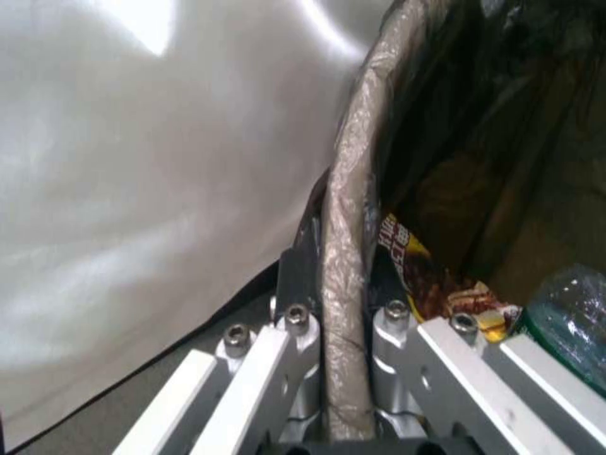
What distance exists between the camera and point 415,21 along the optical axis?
0.119m

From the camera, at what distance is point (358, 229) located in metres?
0.104

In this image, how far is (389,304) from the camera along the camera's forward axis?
0.099 metres

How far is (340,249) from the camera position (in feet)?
0.332

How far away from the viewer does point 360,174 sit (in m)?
0.107

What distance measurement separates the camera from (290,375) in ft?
0.283

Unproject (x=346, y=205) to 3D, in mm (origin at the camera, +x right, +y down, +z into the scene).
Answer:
(15, -6, 105)

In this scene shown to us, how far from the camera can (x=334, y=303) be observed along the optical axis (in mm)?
97

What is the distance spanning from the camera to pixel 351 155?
0.360 feet

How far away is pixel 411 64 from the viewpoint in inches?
4.77
